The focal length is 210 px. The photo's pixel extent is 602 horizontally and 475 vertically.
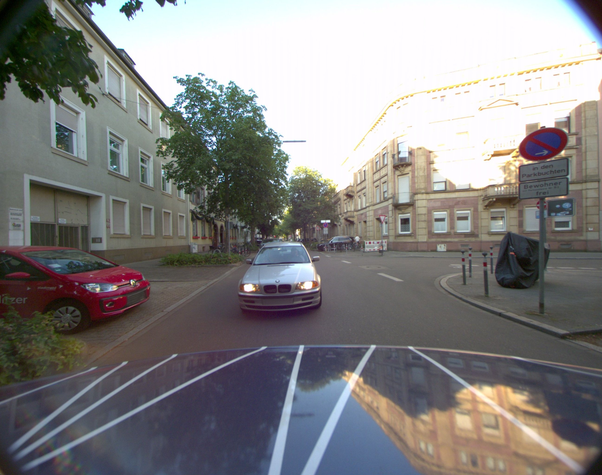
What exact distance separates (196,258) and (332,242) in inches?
609

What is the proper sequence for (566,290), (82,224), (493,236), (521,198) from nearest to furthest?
1. (521,198)
2. (566,290)
3. (82,224)
4. (493,236)

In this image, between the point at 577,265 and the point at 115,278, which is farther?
the point at 577,265

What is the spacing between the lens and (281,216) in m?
46.8

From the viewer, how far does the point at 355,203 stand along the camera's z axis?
29.9 metres

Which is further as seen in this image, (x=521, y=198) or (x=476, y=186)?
(x=476, y=186)

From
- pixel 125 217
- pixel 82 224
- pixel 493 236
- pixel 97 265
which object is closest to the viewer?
pixel 97 265

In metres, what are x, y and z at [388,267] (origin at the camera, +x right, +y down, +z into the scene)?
(4.55, 1.43, 11.15)

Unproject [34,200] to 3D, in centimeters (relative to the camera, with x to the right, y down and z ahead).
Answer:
(-1070, -155, 846)

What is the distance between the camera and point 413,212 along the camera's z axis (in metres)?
18.6

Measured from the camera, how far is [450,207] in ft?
58.0

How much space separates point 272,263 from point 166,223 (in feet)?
49.8

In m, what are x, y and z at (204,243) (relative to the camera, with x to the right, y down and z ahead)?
(-11.61, 0.38, 25.15)

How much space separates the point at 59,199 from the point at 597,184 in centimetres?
3237

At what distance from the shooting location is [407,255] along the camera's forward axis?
56.6 feet

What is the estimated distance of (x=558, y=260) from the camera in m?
13.7

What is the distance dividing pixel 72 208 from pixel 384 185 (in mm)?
23265

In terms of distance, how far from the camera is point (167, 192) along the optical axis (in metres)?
17.5

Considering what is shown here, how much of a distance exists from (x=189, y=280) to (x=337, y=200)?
109ft

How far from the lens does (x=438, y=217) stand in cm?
1808

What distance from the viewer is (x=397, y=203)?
19338mm

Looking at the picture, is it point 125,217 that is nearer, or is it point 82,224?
point 82,224

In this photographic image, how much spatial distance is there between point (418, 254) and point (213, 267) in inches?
628
